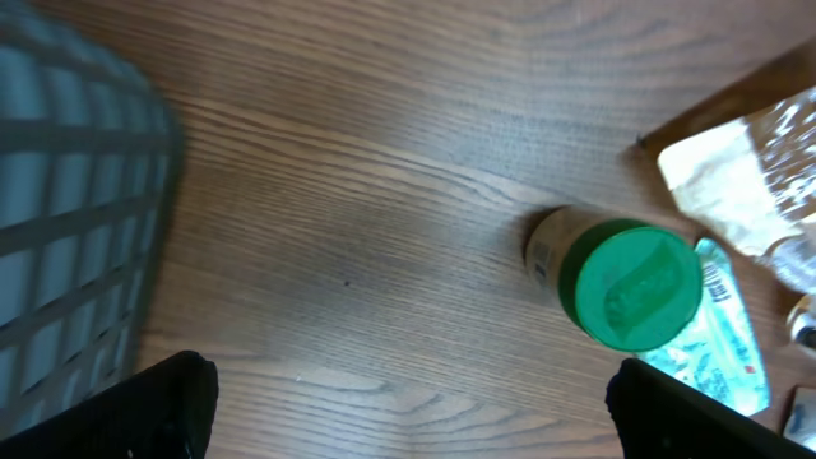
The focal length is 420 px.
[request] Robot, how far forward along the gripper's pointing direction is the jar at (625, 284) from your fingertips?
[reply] 10.1 cm
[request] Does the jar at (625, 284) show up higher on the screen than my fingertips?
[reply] yes
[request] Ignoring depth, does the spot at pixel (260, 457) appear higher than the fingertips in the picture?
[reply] no
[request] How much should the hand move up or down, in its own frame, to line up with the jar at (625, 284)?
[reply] 4.2 cm down
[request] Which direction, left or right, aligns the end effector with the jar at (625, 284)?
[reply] right
